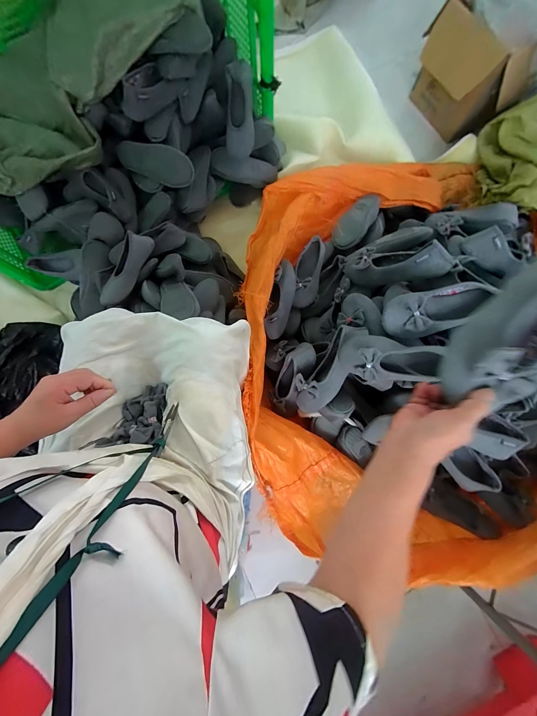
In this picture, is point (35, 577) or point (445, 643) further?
point (445, 643)

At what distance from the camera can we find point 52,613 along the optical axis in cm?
14.5

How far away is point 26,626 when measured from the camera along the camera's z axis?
133 mm

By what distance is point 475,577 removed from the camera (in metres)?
0.511

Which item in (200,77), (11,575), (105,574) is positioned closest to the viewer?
(11,575)

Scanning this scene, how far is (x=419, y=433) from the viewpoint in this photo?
0.984 ft

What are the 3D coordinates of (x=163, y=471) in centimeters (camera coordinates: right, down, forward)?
(-13.5, 14.6, 33.0)

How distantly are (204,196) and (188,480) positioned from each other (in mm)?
880

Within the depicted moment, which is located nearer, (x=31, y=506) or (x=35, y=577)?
(x=35, y=577)

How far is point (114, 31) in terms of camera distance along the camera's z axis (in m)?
0.619

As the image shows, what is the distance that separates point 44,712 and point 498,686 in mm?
1200

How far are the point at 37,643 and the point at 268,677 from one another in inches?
5.34

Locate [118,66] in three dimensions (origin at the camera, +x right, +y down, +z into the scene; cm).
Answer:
(-39.8, -77.6, 68.5)

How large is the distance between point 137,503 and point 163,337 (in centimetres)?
34.3

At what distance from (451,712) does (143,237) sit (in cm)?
158.5

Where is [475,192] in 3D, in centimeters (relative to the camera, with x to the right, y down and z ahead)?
(72.3, -57.9, 90.0)

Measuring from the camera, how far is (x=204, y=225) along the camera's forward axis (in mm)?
1004

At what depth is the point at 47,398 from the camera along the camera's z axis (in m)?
0.344

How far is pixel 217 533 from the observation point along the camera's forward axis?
1.226 feet

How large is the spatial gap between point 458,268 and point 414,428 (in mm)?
469

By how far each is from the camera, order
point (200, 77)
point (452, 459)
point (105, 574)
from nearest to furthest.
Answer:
point (105, 574) < point (452, 459) < point (200, 77)

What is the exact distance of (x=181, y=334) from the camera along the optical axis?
48.7 centimetres

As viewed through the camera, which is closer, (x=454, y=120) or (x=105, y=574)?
(x=105, y=574)
